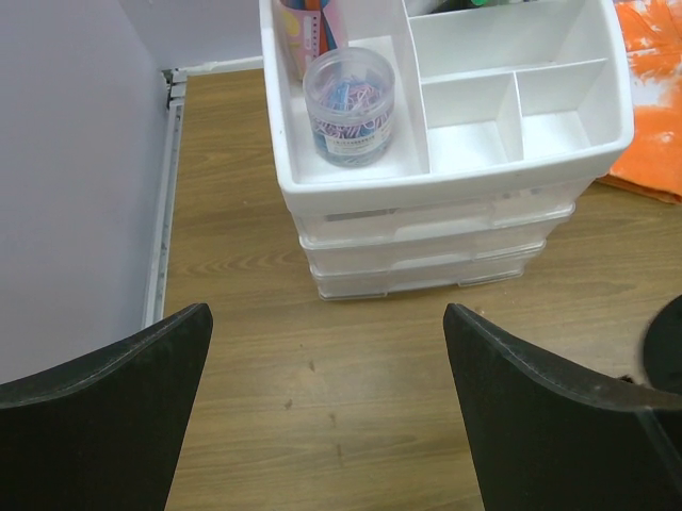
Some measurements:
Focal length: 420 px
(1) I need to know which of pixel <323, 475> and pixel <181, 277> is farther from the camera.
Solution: Pixel <181, 277>.
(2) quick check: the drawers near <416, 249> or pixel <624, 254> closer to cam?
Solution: The drawers near <416, 249>.
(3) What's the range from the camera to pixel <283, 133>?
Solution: 26.7 centimeters.
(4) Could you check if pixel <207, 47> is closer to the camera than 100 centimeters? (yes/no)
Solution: Yes.
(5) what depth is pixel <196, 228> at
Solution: 52.7 centimeters.
